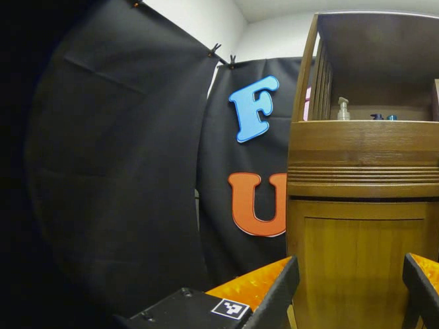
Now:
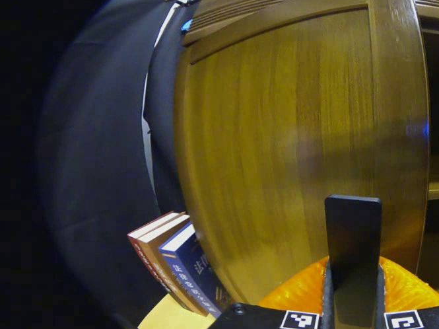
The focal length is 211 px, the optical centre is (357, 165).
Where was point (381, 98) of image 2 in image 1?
hidden
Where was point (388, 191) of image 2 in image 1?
hidden
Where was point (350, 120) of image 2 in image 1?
hidden
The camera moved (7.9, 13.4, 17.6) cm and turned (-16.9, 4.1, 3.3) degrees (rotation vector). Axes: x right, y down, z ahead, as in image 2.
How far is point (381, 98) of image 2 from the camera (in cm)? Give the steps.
Match in image 1: hidden, so can't triangulate
Estimated depth ≈ 13.1 cm
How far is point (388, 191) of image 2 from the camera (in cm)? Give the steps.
Match in image 1: hidden, so can't triangulate
Estimated depth ≈ 14.4 cm
